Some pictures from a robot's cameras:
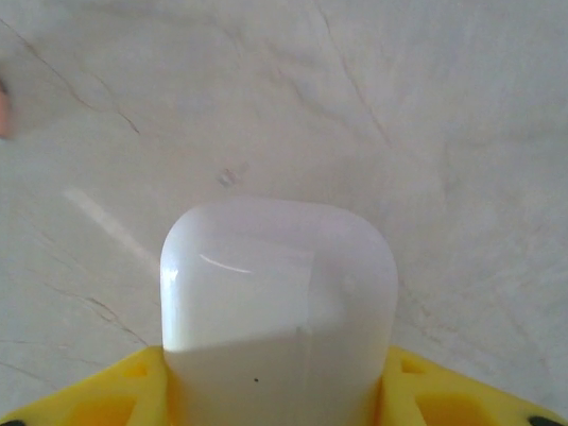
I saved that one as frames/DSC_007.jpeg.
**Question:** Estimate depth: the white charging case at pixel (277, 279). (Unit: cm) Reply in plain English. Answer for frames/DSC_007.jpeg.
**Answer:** The range from the camera to the white charging case at pixel (277, 279) is 6.7 centimeters.

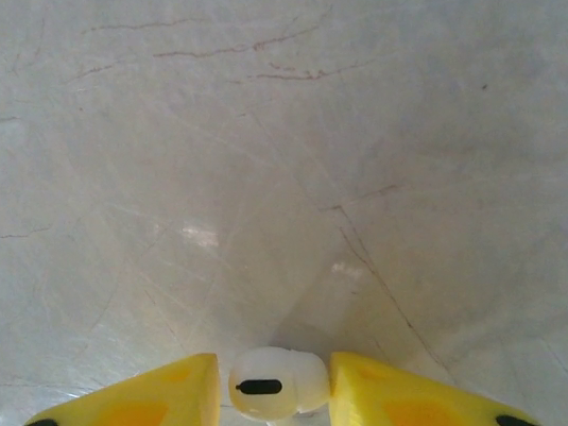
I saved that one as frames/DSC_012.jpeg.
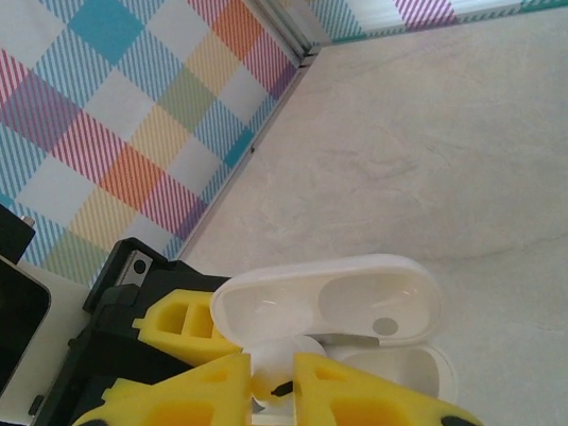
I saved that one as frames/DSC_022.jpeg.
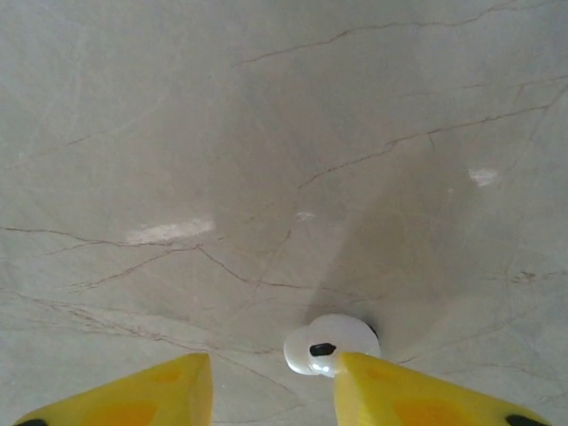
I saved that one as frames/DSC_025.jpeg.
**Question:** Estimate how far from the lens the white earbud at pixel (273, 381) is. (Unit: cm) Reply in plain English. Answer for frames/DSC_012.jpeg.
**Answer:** The depth of the white earbud at pixel (273, 381) is 8.4 centimeters.

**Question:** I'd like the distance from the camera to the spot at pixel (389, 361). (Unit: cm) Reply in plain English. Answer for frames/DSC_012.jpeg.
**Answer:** The estimated depth of the spot at pixel (389, 361) from the camera is 9.1 centimeters.

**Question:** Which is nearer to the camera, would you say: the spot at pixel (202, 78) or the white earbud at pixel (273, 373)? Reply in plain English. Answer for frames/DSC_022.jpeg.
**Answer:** Comparing the spot at pixel (202, 78) with the white earbud at pixel (273, 373), the nearer to the camera is the white earbud at pixel (273, 373).

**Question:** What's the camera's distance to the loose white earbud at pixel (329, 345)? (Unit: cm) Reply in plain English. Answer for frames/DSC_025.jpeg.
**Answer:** The range from the camera to the loose white earbud at pixel (329, 345) is 10.5 centimeters.

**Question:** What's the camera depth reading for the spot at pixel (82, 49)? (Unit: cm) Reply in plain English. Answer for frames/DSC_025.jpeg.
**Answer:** The spot at pixel (82, 49) is at a depth of 8.4 centimeters.

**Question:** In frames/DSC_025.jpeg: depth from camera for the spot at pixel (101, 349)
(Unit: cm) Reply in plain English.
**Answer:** The photo places the spot at pixel (101, 349) at a depth of 12.9 centimeters.

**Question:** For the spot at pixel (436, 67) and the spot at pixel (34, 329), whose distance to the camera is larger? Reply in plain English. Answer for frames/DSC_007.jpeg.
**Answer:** Depth comparison of the spot at pixel (436, 67) and the spot at pixel (34, 329): the farther is the spot at pixel (34, 329).

